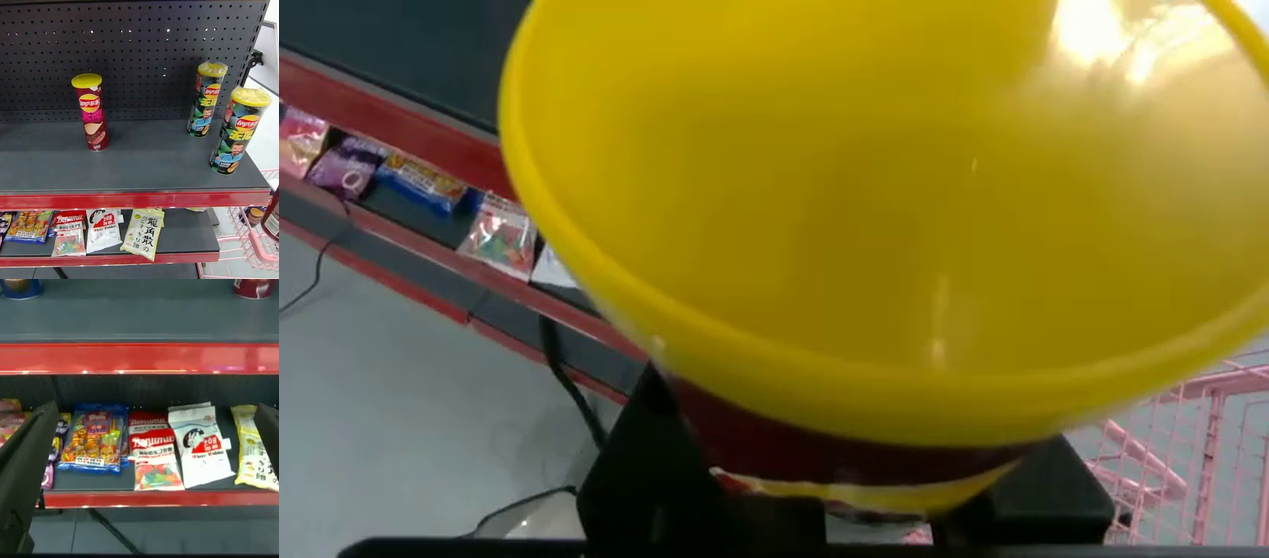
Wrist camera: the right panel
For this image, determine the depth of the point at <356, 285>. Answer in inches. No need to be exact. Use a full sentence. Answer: The z-distance from the camera to the point at <356, 285> is 50 in.
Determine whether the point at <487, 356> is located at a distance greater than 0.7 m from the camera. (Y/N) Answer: Y
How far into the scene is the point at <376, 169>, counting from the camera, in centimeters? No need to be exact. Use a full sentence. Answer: Measured from the camera, the point at <376, 169> is 82 cm away.
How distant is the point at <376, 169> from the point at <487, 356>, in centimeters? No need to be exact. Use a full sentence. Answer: The estimated distance from the point at <376, 169> to the point at <487, 356> is 53 cm.
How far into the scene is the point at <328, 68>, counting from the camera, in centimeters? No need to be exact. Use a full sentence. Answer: The point at <328, 68> lies at roughly 35 cm from the camera.
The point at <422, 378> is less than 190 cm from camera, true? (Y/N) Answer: Y
